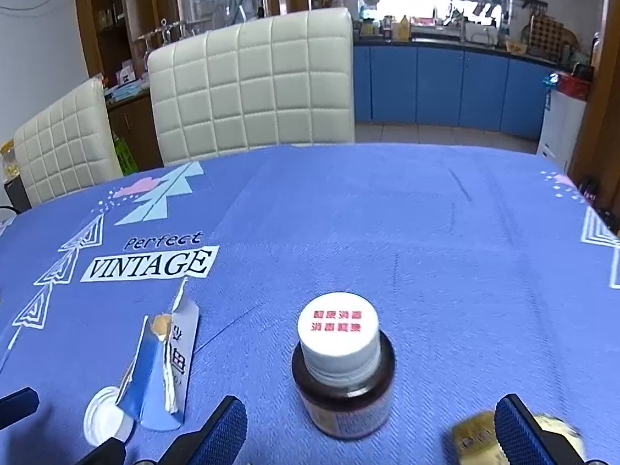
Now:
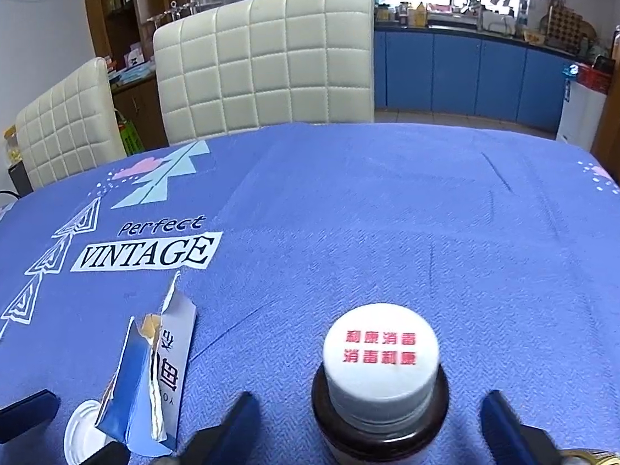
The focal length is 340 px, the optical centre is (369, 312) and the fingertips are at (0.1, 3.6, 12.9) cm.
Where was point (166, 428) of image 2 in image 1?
[176, 403]
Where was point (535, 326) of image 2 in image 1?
[484, 317]
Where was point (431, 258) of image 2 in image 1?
[396, 264]
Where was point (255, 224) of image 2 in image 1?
[248, 239]
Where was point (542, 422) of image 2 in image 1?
[488, 394]
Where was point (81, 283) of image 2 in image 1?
[91, 292]
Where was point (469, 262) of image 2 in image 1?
[428, 266]
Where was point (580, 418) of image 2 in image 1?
[523, 392]
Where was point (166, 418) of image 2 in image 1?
[176, 395]
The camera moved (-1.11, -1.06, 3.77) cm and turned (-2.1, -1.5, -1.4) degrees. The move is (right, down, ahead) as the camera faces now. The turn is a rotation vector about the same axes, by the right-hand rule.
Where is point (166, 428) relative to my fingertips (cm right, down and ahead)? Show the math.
Same point in image 1: (176, 403)
Lens distortion: too large to triangulate
Estimated depth ≈ 12.7 cm
Right of the camera ≈ -9.2 cm
Down from the camera ≈ 5.3 cm
Offset = (right, down, depth) - fingertips = (-9.2, 5.3, 12.7) - (0.1, 3.6, 12.9) = (-9.3, 1.7, -0.2) cm
Between the fingers? no
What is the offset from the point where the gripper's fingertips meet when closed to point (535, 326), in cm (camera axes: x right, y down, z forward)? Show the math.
Same point in image 1: (484, 317)
Lens distortion: too large to triangulate
Estimated depth ≈ 16.9 cm
Right of the camera ≈ 9.0 cm
Down from the camera ≈ 0.8 cm
Offset = (right, down, depth) - fingertips = (9.0, 0.8, 16.9) - (0.1, 3.6, 12.9) = (8.9, -2.8, 4.0) cm
Between the fingers? no
